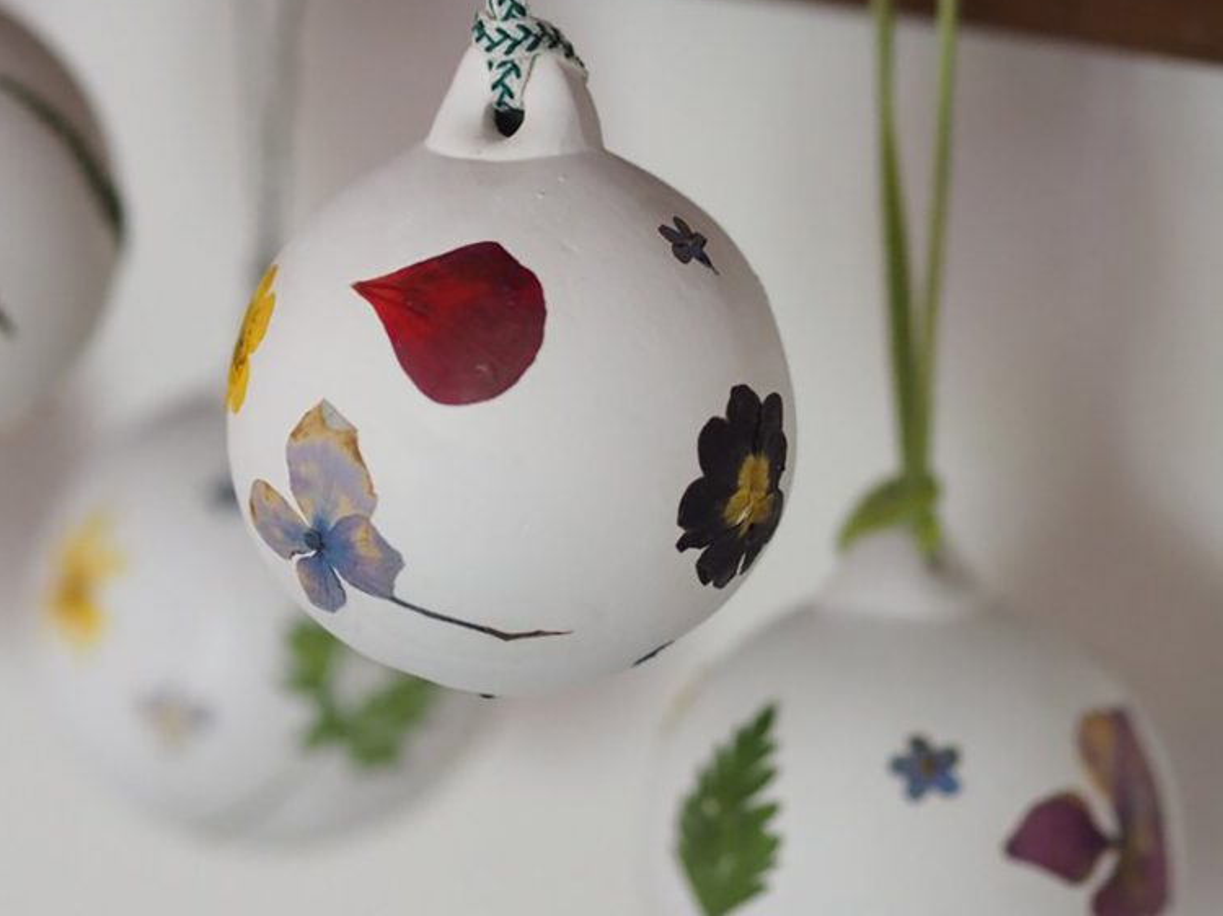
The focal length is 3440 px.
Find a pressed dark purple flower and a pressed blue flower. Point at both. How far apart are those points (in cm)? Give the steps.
Pressed dark purple flower: at (736, 488), depth ~ 42.9 cm
Pressed blue flower: at (339, 525), depth ~ 42.4 cm
Offset across the image ~ 5.0 cm
Depth offset = 42.9 - 42.4 = 0.5 cm
Total distance = sqrt(offset across the image**2 + depth offset**2) = sqrt(5.0**2 + 0.5**2) = 5.0 cm
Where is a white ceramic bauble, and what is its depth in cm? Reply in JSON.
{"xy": [509, 403], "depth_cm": 41.6}
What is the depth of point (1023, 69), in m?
0.572
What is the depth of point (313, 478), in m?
0.424
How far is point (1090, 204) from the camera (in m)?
0.569
